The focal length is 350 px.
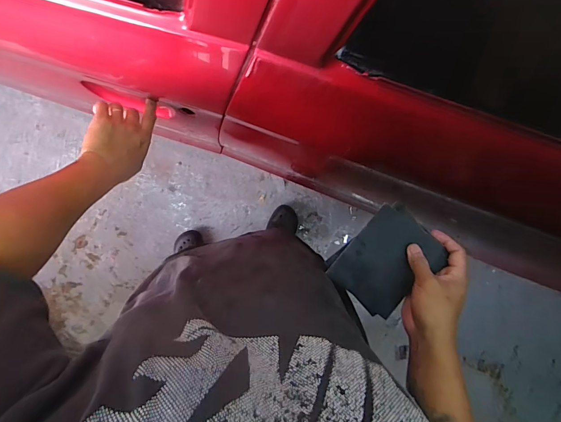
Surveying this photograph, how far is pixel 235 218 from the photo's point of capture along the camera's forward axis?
55.36 inches

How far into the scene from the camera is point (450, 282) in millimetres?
491

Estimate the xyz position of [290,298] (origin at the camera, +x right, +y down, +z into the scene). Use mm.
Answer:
(9, 94, 378)

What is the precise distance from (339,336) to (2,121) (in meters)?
1.55

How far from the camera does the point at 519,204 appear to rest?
3.389 ft

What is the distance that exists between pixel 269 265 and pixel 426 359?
23.8cm

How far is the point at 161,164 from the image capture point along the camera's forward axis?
139.2cm

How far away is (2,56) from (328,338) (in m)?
1.63

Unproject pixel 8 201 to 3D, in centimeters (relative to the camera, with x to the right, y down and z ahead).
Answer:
(-28.1, -0.9, 34.2)

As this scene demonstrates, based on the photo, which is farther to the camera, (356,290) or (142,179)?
(142,179)

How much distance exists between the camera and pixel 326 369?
293 millimetres

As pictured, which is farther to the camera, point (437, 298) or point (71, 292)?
point (71, 292)

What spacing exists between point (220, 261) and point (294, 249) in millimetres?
135

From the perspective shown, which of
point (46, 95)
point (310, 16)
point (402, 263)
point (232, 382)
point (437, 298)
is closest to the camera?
point (232, 382)

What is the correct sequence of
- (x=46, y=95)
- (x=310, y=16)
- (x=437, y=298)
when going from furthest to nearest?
(x=46, y=95)
(x=437, y=298)
(x=310, y=16)

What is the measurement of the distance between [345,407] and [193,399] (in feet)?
0.38

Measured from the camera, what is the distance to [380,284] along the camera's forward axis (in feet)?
1.78

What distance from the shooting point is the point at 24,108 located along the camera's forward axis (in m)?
1.29

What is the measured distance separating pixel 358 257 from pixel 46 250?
1.359 feet

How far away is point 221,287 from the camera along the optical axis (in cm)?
37.8

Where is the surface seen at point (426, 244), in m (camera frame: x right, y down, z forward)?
(0.211, 0.049, 0.527)

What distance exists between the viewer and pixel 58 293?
1.30 meters

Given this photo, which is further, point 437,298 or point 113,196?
point 113,196
